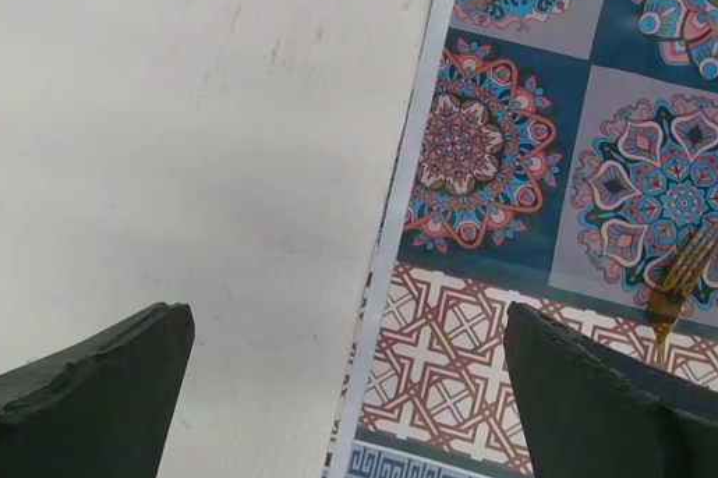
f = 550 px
The fingertips would come level with the fork after a forward move of 7.4 centimeters.
Taken left-right from the claw, the fork is located 16.0 centimeters to the right.
